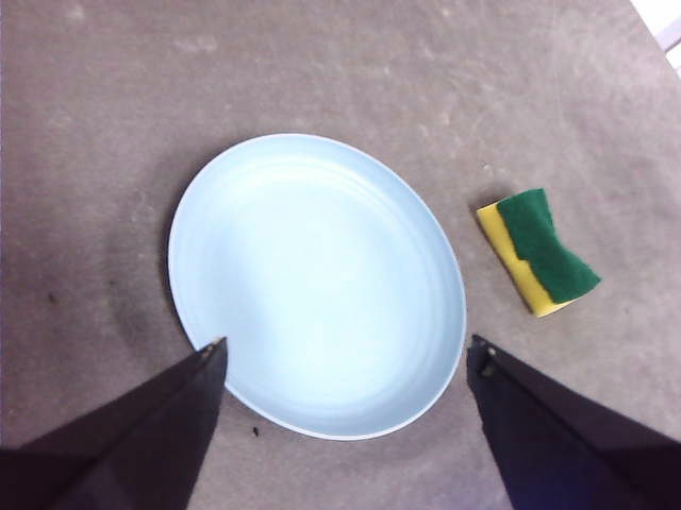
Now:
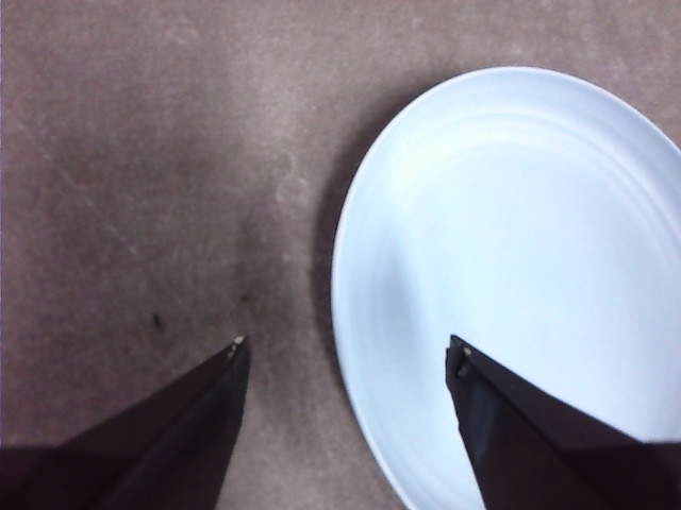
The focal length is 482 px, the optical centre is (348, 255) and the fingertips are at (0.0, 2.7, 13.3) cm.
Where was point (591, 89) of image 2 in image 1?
[350, 150]
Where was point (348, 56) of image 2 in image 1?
[179, 130]
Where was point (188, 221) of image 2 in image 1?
[70, 236]
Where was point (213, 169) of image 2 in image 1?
[86, 203]
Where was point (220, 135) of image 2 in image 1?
[91, 182]
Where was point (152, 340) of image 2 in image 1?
[49, 309]
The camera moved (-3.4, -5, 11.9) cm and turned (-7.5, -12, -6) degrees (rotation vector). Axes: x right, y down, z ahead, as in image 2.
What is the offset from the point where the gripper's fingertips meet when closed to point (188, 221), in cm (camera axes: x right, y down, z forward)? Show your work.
Match in image 1: (70, 236)
Lens distortion: small
With the camera's turn undone = (70, 236) rotated by (7.5, 12, 6) degrees = (195, 155)
Shift in y = 155 - 221 = -66 px
Pixels from centre = 155 - 255 = -100 px
Depth = (focal length × move down - pixels from centre × move ahead) / shift = (482 × (-5) - (-100) × 11.9) / (-66) = (-2410 - (-1190)) / (-66) = -1220 / (-66) = 18.5 cm
Right of the camera = (x - centre x) × depth / focal length = (188 - 348) × 18.5 / 482 = -6.1 cm
Down from the camera = (y - centre y) × depth / focal length = (221 - 255) × 18.5 / 482 = -1.3 cm
From the fingertips = (right, down, depth) - fingertips = (-6.1, -1.3, 18.5) - (0.0, 2.7, 13.3) = (-6.1, -4.0, 5.2) cm
Would the fingertips close on that exact spot? no
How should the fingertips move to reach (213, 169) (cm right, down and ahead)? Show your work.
Match in image 1: (86, 203)
Lens distortion: small
With the camera's turn undone = (86, 203) rotated by (7.5, 12, 6) degrees = (210, 124)
Shift in y = 124 - 169 = -45 px
Pixels from centre = 124 - 255 = -131 px
Depth = (focal length × move down - pixels from centre × move ahead) / shift = (482 × (-5) - (-131) × 11.9) / (-45) = (-2410 - (-1558.9)) / (-45) = -851.1 / (-45) = 18.9 cm
Right of the camera = (x - centre x) × depth / focal length = (213 - 348) × 18.9 / 482 = -5.3 cm
Down from the camera = (y - centre y) × depth / focal length = (169 - 255) × 18.9 / 482 = -3.4 cm
From the fingertips = (right, down, depth) - fingertips = (-5.3, -3.4, 18.9) - (0.0, 2.7, 13.3) = (-5.3, -6.1, 5.6) cm
Would the fingertips close on that exact spot? no
